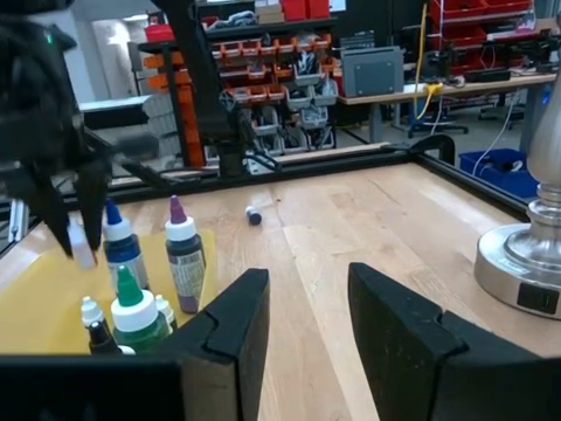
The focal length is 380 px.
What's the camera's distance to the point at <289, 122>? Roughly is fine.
Somewhere near 2.4 metres.
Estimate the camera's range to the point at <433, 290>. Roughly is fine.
0.4 metres, roughly.
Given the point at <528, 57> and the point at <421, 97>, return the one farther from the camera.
I'd go with the point at <528, 57>.
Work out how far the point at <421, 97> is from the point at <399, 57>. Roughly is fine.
~0.3 metres
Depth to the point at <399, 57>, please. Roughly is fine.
Estimated at 2.3 metres.
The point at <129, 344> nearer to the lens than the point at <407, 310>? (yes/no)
No
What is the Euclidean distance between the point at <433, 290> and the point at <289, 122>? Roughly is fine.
roughly 2.1 metres
